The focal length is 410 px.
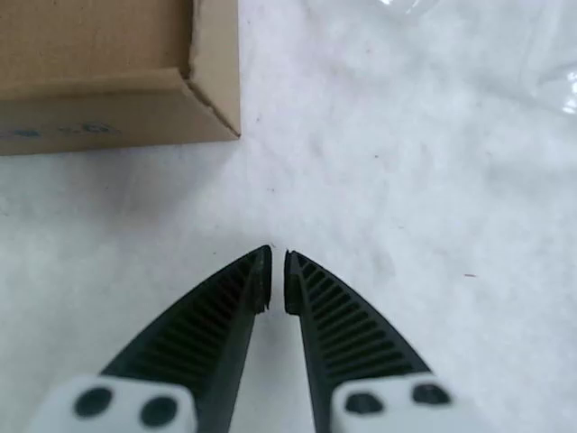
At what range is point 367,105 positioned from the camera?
155mm

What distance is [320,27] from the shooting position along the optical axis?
15.8 centimetres

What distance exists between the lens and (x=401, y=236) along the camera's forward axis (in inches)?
5.87

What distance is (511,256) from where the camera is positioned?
5.70 inches

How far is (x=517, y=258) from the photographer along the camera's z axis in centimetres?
14.4

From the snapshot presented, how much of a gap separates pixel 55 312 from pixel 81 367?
24mm

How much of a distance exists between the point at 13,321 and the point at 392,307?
0.496 ft

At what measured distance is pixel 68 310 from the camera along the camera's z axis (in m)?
0.16

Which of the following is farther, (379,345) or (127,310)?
(127,310)

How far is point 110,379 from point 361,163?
11.0 centimetres

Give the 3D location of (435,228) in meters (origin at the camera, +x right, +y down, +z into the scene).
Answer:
(0.051, 0.004, 0.148)

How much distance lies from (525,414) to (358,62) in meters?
0.14

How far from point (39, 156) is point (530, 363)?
20.5 centimetres

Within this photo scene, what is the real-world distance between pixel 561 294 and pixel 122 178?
0.555 ft

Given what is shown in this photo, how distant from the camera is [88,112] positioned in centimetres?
11.6

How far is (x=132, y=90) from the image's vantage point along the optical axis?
0.10 m

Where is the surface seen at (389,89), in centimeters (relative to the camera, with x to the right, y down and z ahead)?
(3.6, -4.8, 15.4)

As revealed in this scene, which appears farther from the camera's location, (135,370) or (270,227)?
(270,227)

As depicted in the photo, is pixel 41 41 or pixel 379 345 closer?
pixel 379 345

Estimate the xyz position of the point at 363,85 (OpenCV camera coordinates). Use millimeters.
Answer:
(26, -50, 155)

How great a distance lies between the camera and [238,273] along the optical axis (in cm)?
12.4
